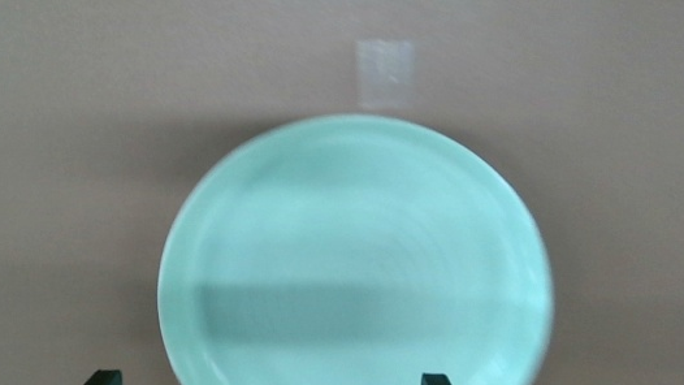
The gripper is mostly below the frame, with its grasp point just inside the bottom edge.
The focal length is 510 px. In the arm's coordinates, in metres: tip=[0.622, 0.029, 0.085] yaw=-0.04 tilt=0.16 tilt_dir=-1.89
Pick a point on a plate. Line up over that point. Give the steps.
Plate: pixel (355, 294)
Going straight down, the gripper lands at: (292, 269)
Offset right in the picture ~ 0.032 m
Offset up in the picture ~ -0.014 m
Picture right, in the arm's axes = (cos(yaw), sin(yaw)) = (cos(-0.04), sin(-0.04)) = (0.999, -0.040)
Picture up, in the arm's axes = (-sin(yaw), cos(yaw)) = (0.040, 0.999)
Move = offset right * picture right + offset up * picture up = 0.032 * (0.999, -0.040) + (-0.014) * (0.040, 0.999) = (0.031, -0.015) m
New position = tip + move = (0.622, 0.029) + (0.031, -0.015) = (0.653, 0.014) m
Length of the move = sqrt(0.031**2 + (-0.015)**2) = 0.034 m
Lined up already (within 0.02 m)? 0.034 >= 0.02, so no
